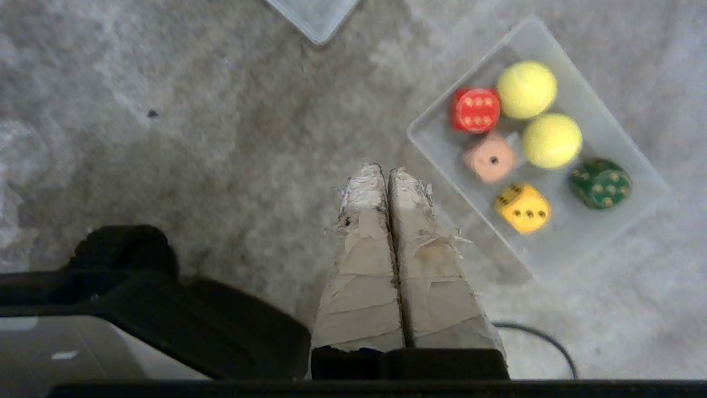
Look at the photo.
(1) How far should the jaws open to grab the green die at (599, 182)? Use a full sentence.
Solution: The physical width of the green die at (599, 182) comes out to 6.4 centimetres.
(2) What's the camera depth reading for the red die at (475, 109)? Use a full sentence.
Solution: The red die at (475, 109) is at a depth of 40.1 centimetres.
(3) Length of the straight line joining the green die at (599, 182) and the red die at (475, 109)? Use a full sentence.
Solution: Measured point to point, the green die at (599, 182) and the red die at (475, 109) are 17.5 centimetres apart.
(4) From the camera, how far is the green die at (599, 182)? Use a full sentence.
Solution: From where the picture was taken, the green die at (599, 182) is about 41.6 centimetres away.
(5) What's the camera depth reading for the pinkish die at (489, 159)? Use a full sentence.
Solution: The camera is separated from the pinkish die at (489, 159) by 41.4 centimetres.
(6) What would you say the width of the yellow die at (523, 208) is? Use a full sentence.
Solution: The physical width of the yellow die at (523, 208) comes out to 6.5 centimetres.
